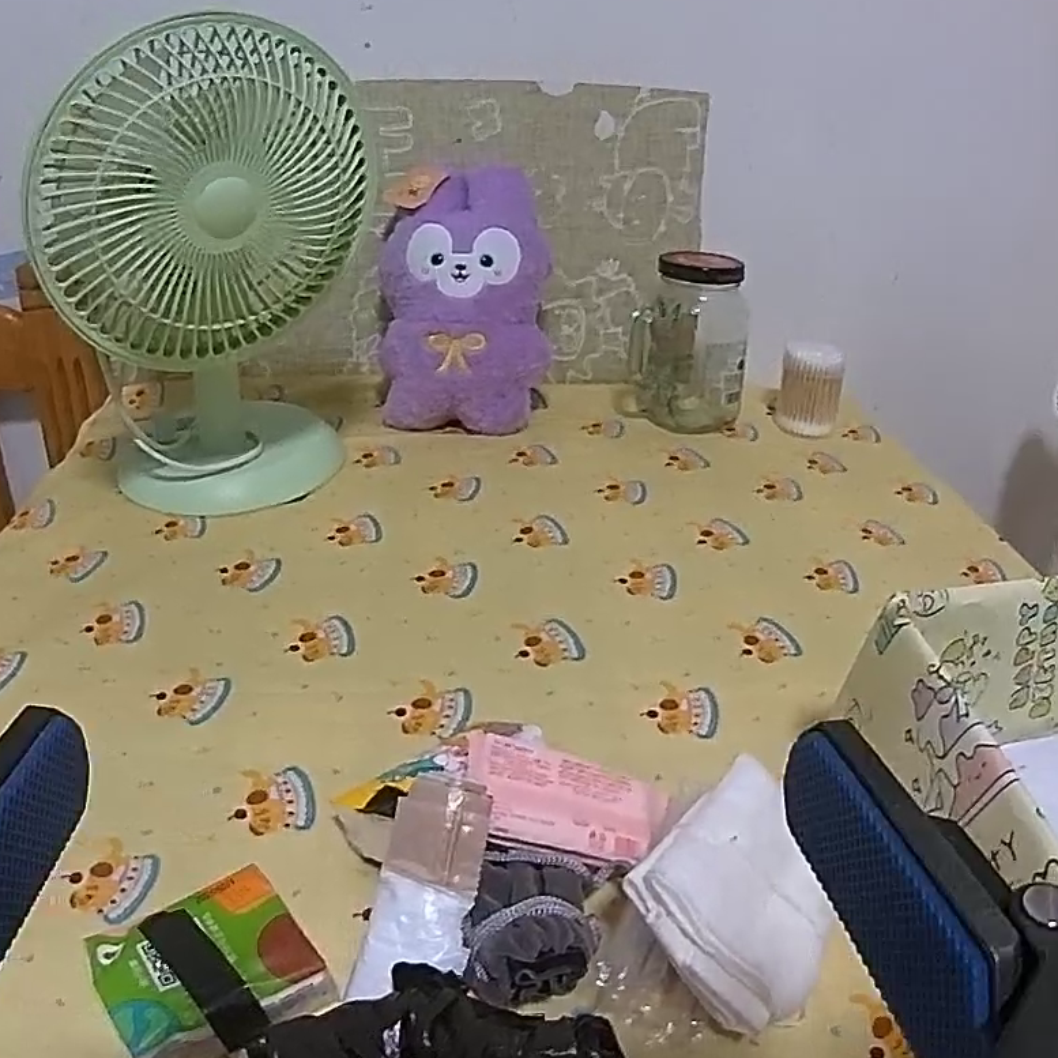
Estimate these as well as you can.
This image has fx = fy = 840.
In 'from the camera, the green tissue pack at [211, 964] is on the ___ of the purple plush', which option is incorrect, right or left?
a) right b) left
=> a) right
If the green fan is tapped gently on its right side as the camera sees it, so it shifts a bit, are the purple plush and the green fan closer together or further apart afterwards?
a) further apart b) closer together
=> a) further apart
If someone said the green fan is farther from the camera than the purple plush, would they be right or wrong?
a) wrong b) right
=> a) wrong
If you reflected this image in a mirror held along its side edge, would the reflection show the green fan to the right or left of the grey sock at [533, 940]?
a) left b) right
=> b) right
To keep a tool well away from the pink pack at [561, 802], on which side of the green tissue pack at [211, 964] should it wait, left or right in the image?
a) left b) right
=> a) left
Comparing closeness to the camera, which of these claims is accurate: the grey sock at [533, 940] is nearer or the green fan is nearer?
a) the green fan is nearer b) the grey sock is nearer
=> b) the grey sock is nearer
